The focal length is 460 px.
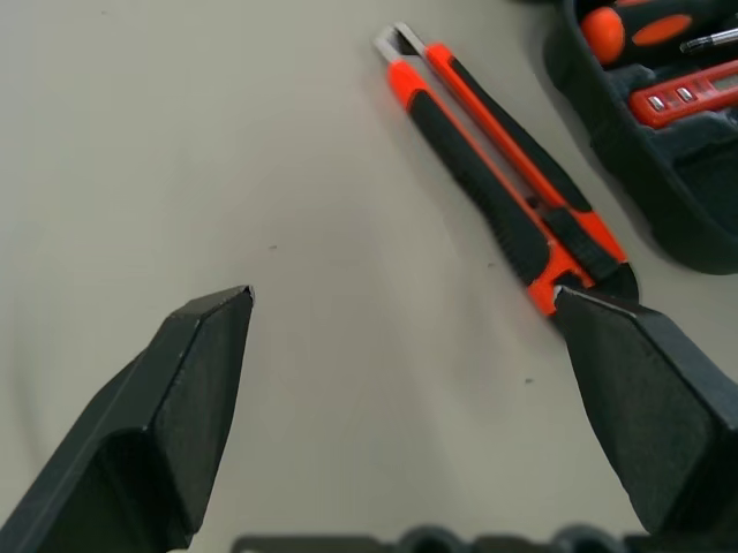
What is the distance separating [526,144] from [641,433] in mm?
135

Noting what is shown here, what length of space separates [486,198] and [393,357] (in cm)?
7.0

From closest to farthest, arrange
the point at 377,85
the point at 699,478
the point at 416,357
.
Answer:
the point at 699,478, the point at 416,357, the point at 377,85

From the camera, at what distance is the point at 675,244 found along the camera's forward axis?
17.4 cm

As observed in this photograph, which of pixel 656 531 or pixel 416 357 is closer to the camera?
pixel 656 531

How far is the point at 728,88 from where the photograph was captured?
0.182 m

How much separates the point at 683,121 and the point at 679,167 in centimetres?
1.8

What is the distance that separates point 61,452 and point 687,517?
3.36 inches

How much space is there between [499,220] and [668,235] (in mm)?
67

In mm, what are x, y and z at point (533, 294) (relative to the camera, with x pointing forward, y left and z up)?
(167, -61, -6)

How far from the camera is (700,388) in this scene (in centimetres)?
6.1

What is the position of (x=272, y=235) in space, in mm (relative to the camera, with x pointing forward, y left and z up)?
(171, 36, 16)

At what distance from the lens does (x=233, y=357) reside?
0.091 metres

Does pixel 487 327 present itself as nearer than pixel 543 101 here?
Yes

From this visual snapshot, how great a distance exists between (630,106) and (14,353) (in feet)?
0.802

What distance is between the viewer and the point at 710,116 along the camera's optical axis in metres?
0.177

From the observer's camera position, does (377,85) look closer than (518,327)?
No

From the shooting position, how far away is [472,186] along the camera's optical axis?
6.98 inches

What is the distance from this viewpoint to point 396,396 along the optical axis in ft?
0.511

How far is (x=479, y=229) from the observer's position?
176 millimetres

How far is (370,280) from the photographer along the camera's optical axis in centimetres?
16.8

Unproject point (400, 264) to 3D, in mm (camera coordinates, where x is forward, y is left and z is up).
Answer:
(171, -12, 5)

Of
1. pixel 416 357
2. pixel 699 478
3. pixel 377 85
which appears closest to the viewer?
pixel 699 478
